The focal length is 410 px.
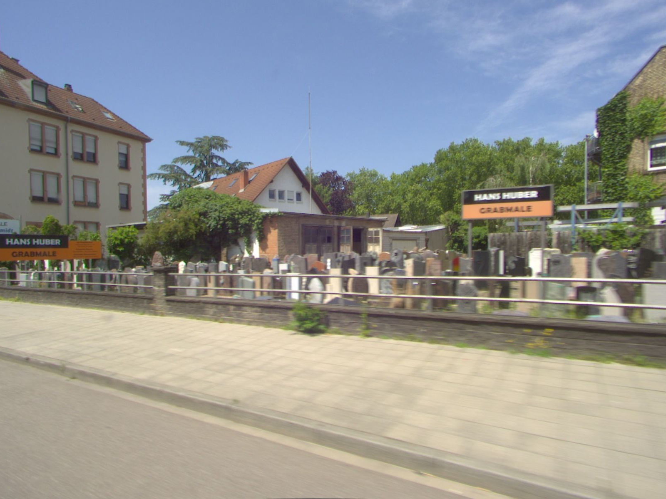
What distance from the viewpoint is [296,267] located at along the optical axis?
12453 mm

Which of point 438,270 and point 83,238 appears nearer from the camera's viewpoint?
point 438,270

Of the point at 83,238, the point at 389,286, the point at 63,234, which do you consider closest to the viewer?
the point at 389,286

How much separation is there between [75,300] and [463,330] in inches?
396

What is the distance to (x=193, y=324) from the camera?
7791 millimetres

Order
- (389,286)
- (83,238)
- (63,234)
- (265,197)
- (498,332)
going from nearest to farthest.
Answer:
(498,332) → (389,286) → (63,234) → (83,238) → (265,197)

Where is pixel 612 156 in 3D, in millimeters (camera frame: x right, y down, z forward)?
(16587, -5335, 25301)

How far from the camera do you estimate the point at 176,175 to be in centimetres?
7804

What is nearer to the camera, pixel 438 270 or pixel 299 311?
pixel 299 311

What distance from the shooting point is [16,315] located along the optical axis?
9.33 metres

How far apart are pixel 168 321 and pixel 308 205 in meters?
40.8

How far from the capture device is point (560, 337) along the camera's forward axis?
521 centimetres

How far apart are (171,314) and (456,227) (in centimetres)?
4159

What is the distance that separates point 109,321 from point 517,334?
7.68 metres

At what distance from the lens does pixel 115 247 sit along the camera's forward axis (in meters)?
20.2

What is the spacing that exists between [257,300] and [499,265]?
899cm

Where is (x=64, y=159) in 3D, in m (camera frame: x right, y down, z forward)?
(-20.00, -6.44, 29.53)

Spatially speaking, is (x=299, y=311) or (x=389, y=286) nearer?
(x=299, y=311)

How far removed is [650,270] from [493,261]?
5516mm

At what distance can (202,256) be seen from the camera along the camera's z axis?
74.8 feet

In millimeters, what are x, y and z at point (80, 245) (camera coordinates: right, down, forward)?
(-11229, -178, 17591)

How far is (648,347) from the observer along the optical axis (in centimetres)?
480

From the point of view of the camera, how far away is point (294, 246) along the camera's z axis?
75.3 feet
